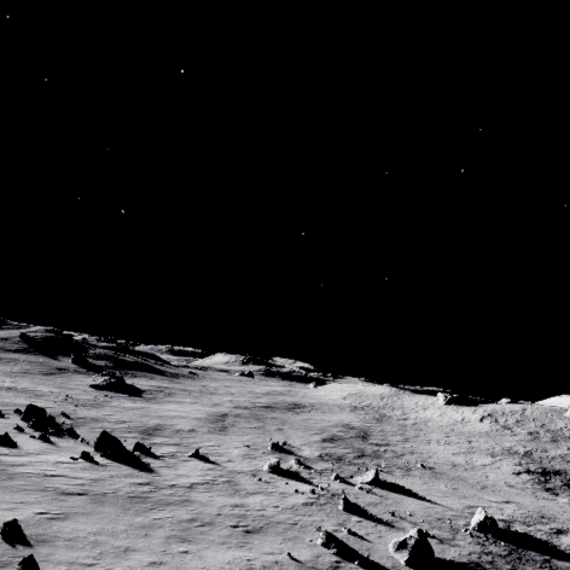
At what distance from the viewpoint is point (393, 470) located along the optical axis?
30976mm

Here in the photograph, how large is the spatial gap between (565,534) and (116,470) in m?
24.8

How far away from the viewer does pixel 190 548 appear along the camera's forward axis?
10.6 m

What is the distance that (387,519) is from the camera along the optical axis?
1851cm

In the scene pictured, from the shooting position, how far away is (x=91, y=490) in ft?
45.2

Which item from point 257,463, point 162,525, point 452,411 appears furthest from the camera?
point 452,411

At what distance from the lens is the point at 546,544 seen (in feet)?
64.0

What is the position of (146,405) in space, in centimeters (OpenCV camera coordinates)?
(-1816, 1609, 4741)

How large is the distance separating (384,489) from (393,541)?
10.8m

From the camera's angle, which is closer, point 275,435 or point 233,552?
point 233,552

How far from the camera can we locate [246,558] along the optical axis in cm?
1093

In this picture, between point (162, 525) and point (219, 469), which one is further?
point (219, 469)

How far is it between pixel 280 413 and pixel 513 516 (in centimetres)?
3866

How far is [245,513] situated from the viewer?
15014 mm

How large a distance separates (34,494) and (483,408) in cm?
8155

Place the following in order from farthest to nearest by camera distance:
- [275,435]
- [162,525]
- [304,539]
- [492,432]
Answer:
[492,432]
[275,435]
[304,539]
[162,525]

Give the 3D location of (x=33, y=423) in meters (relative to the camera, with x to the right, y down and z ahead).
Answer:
(-17.93, 10.01, 24.87)

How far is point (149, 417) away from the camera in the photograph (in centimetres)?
3823

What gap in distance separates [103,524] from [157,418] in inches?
1162

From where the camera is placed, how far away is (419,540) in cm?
1414

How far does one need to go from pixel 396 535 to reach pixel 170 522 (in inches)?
402

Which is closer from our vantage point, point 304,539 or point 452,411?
point 304,539

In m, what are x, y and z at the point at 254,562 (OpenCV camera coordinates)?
(-0.95, 8.42, 10.79)
